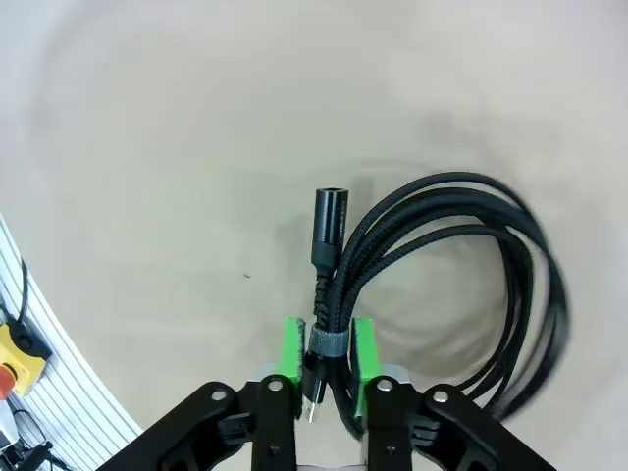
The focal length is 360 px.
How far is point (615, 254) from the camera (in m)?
0.168
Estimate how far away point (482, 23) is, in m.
0.151
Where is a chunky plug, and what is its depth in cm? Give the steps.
Location: (330, 221)
Edges: (326, 278), (332, 189)
Apparent size = √((332 − 326)² + (278 − 189)²) = 89 px
Physical size ≈ 3.3 cm
Distance from the camera = focal length × physical size / apparent size = 360 × 3.3 / 89 = 13.3 cm
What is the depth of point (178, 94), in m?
0.168
